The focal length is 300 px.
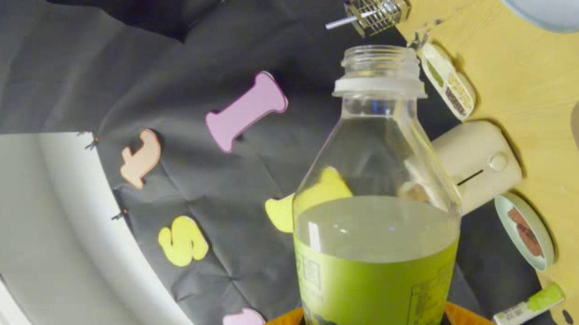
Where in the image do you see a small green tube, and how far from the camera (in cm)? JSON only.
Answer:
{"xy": [528, 305], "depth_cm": 42.8}

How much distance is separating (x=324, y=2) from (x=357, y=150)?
0.863 meters

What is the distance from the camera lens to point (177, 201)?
1057 mm

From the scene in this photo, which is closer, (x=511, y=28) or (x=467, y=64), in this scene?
(x=511, y=28)

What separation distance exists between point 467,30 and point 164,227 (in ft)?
3.951

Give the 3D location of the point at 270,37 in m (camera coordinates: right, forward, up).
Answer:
(-0.081, 0.845, 0.434)

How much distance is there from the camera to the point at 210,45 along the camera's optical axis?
3.007ft

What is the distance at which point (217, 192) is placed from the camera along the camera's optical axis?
0.988 metres

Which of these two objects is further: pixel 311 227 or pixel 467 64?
pixel 467 64

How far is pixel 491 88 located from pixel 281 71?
22.98 inches

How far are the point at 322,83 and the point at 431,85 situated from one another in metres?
0.295

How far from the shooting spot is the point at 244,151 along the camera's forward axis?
3.044ft

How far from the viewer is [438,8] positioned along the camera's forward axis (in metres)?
0.441

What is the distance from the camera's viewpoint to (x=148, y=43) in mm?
857

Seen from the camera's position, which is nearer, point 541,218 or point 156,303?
point 541,218

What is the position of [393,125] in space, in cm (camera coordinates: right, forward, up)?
(3.4, 9.5, 1.4)

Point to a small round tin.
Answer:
[526, 229]

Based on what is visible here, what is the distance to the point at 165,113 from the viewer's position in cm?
101.8

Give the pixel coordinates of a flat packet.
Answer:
(448, 81)

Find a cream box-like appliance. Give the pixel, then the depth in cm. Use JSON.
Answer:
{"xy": [478, 163], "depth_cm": 41.6}

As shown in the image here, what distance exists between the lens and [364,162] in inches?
3.62
